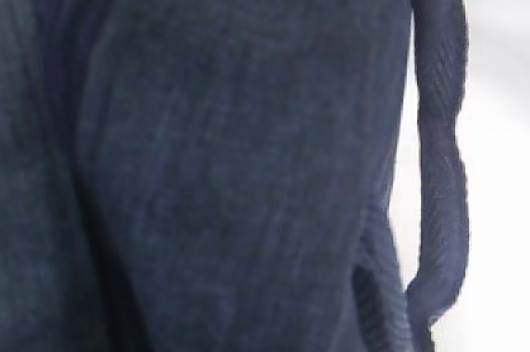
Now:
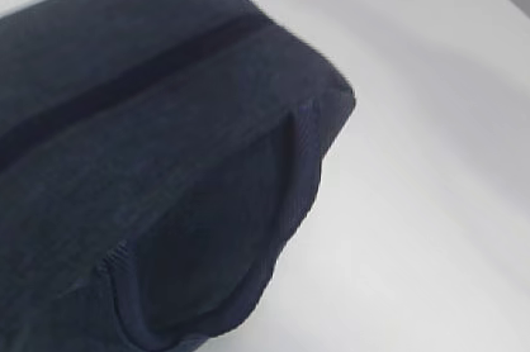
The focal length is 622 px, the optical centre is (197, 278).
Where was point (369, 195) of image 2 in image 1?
out of view
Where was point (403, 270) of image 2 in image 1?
out of view
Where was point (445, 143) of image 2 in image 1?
out of view
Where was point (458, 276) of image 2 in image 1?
out of view
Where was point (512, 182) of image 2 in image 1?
out of view
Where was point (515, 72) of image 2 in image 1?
out of view
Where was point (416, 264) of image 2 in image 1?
out of view
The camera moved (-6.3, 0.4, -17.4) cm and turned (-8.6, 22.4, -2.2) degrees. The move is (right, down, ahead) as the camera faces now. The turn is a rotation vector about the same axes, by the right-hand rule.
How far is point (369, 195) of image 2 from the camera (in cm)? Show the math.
Same point in image 1: out of view, so can't triangulate
Estimated depth ≈ 55.1 cm
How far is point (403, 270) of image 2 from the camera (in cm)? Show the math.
Same point in image 1: out of view, so can't triangulate
Estimated depth ≈ 52.0 cm
